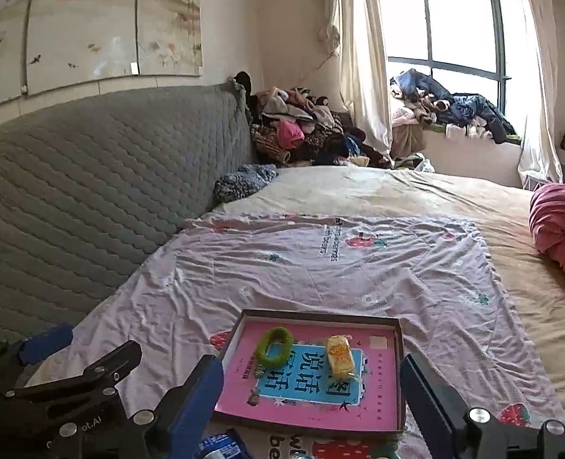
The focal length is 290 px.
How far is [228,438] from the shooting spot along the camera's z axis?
32.3 cm

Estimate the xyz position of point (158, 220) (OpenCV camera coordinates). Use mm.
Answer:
(-459, -49, 1003)

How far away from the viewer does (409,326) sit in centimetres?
48.1

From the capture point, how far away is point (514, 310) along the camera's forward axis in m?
0.464

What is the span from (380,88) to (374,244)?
2.010m

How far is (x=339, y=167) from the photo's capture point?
163.4 cm

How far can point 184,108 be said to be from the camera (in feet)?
4.007

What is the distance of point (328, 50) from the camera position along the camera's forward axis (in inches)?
87.35

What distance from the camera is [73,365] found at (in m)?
0.447

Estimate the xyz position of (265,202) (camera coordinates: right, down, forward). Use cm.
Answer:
(-7.2, -11.3, 121.2)

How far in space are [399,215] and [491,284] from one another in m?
0.458

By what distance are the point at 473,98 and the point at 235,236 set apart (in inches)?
109.35

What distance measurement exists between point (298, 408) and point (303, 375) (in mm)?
64

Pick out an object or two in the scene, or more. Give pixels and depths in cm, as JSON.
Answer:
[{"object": "yellow snack pack", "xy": [341, 355], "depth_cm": 42.4}, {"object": "shallow dark tray", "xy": [379, 399], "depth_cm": 36.1}, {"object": "green hair scrunchie", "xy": [274, 344], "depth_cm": 49.7}, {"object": "blue snack pack", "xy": [224, 454], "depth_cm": 29.5}]

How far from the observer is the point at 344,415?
0.347 metres

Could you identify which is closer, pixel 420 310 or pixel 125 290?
pixel 420 310

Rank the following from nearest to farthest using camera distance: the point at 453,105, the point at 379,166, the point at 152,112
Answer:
1. the point at 152,112
2. the point at 379,166
3. the point at 453,105

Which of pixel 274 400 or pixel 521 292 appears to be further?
pixel 521 292
